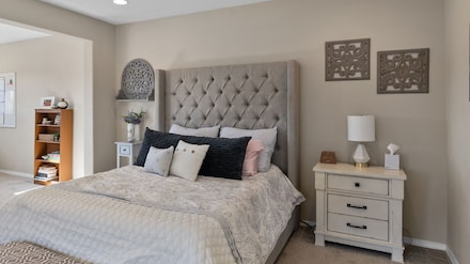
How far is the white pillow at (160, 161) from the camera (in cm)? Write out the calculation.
Edge pixels: (172, 145), (164, 176)
Real span ≈ 29.1 cm
Span in the image = √((172 - 164)² + (176 - 145)²) = 32 px
Focal length ≈ 300 px
Depth = focal length · real span / span in the image = 300 · 29.1 / 32 = 272.8 cm
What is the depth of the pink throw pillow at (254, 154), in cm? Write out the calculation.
Edge pixels: (257, 139), (248, 176)
Real span ≈ 36.2 cm
Span in the image = √((257 - 248)² + (176 - 139)²) = 38 px
Depth = focal length · real span / span in the image = 300 · 36.2 / 38 = 285.8 cm
